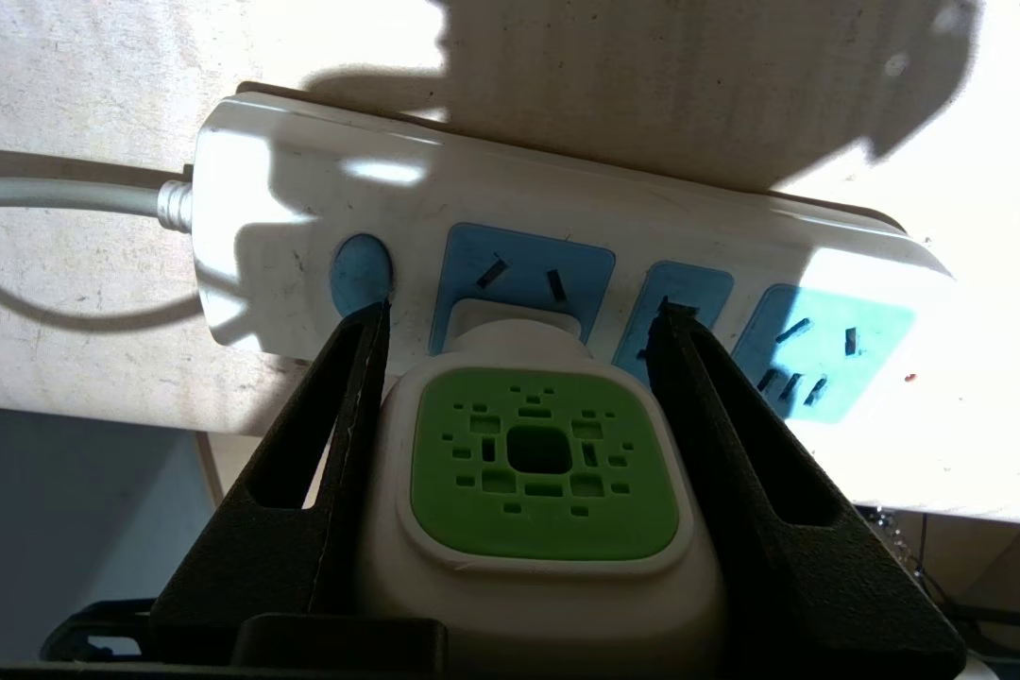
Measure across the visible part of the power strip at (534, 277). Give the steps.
Physical size ≈ 17.5 cm
Opposite edges: (193, 209), (923, 355)
Size in the image = √((923 - 193)² + (355 - 209)²) = 744 px
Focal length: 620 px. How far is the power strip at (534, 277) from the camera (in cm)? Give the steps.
Distance from the camera = focal length · physical size / size in the image = 620 · 17.5 / 744 = 14.6 cm
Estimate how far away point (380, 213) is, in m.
0.136
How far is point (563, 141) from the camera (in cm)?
14.9
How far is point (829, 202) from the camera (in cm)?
15.7
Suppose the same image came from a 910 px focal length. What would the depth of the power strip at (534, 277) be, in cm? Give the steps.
Distance from the camera = focal length · physical size / size in the image = 910 · 17.5 / 744 = 21.4 cm
